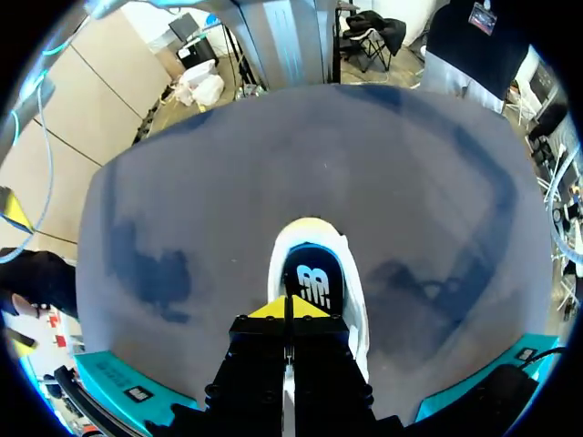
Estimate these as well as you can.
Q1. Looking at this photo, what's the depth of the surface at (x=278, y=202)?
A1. 11.3 inches.

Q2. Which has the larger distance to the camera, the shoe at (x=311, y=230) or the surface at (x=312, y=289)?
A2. The surface at (x=312, y=289).

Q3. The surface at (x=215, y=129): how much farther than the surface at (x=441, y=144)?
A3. 3.6 inches.

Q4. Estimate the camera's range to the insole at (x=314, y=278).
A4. 7.1 inches.

